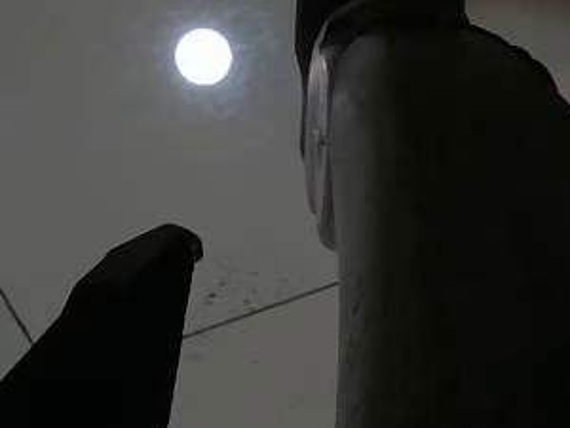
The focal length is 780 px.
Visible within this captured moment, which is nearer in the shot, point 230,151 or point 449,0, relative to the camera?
point 449,0

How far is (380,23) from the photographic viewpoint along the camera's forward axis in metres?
0.28

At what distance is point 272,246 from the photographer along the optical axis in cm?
63.9

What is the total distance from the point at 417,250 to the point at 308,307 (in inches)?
20.68

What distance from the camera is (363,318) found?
13.4 cm

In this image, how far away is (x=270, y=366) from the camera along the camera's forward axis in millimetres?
678

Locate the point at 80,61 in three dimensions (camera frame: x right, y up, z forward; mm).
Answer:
(-151, 113, 585)

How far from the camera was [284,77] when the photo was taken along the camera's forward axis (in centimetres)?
58.4

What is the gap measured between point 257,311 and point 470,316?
54.7 centimetres

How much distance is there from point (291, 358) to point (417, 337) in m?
0.56

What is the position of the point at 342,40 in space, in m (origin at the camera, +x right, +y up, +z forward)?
(0.022, 0.065, 0.288)

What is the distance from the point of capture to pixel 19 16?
0.57m

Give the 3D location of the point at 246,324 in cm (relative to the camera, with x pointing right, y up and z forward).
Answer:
(-3.1, -9.2, 66.6)

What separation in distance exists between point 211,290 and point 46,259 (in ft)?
0.44

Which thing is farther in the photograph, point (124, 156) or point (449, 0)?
point (124, 156)

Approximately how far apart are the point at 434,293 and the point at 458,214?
0.02 m

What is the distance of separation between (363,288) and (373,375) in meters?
0.02

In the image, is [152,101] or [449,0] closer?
[449,0]

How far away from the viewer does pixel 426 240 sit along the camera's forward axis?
13.9cm

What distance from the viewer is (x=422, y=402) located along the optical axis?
0.11 m

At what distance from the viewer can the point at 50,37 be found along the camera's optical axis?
57.8cm
